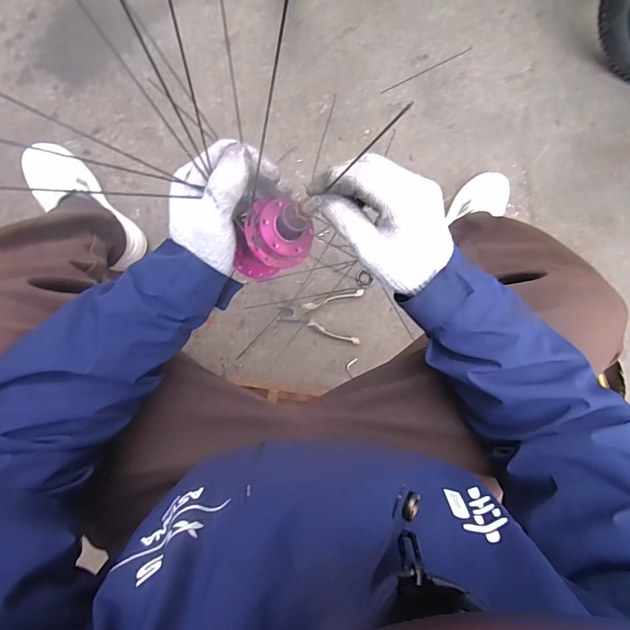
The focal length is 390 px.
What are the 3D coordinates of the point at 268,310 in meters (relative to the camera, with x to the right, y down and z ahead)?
(-0.100, -0.011, 0.856)

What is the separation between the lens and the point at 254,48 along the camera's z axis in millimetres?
830

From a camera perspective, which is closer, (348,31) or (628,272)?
(348,31)

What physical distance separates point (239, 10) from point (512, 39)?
647mm

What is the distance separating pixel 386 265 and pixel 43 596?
31.4cm

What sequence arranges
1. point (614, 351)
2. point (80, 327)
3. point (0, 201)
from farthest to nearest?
point (0, 201), point (614, 351), point (80, 327)

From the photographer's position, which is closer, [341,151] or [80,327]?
[80,327]

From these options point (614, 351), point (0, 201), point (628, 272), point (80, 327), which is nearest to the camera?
point (80, 327)

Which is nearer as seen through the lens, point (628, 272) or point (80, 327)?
point (80, 327)

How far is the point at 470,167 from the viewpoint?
91.8 centimetres

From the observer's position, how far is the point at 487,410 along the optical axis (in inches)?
15.15

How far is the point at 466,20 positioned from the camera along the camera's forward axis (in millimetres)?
910

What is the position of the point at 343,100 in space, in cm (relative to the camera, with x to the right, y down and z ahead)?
(6.4, -48.8, 87.3)

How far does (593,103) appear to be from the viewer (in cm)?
97.3

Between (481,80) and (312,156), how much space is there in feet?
1.52

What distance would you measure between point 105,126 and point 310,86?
440 mm

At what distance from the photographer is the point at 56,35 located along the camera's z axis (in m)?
0.78

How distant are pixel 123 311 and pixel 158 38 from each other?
2.469 feet

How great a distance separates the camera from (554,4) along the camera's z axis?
93.6cm

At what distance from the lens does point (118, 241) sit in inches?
27.15

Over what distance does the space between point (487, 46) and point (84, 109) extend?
92.1 centimetres

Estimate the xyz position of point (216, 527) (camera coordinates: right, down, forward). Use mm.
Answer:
(-60, 128, 245)

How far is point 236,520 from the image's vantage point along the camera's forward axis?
24.5cm
